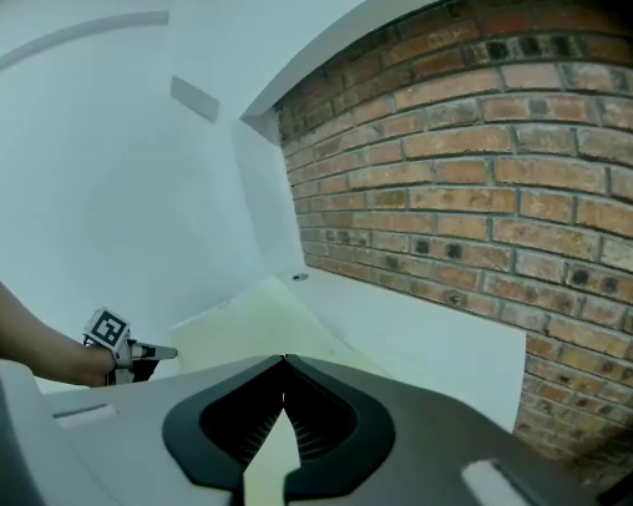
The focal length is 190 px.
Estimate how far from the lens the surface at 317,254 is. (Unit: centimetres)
78.6 cm.

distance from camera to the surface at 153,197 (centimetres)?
54.1 cm.

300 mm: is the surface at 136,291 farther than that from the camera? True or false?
True.

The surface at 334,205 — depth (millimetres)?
633 mm.

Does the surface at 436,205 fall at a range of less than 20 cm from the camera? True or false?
False.

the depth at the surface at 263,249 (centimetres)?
75.3 cm.

